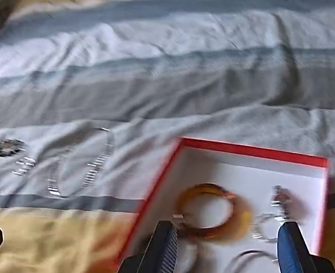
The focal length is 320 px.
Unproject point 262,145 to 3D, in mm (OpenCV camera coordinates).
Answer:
(136, 12, 449)

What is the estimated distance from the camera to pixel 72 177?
487mm

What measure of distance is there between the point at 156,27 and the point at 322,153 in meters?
0.703

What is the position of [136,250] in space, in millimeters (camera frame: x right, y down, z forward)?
(-40, 131, 359)

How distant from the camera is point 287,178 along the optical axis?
396mm

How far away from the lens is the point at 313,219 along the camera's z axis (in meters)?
0.344

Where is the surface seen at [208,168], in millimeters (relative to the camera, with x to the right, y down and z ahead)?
(57, 44, 442)

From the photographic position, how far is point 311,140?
1.416ft

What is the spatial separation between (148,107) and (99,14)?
823 millimetres

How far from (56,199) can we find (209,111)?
287 millimetres

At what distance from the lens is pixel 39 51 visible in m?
1.023

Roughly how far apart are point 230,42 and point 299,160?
1.506 feet

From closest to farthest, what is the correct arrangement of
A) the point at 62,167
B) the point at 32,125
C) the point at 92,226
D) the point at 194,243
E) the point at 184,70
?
the point at 194,243 < the point at 92,226 < the point at 62,167 < the point at 32,125 < the point at 184,70

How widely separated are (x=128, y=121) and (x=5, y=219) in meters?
0.270

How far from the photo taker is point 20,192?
0.479m

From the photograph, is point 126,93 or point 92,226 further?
point 126,93

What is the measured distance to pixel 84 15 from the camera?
4.212 ft

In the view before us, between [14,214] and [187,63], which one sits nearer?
[14,214]

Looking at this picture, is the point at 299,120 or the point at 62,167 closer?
the point at 299,120

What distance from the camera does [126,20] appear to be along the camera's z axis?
3.530ft

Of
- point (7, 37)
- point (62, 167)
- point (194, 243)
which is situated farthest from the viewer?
point (7, 37)

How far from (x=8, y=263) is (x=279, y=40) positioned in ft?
2.353

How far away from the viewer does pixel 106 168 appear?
1.606 feet
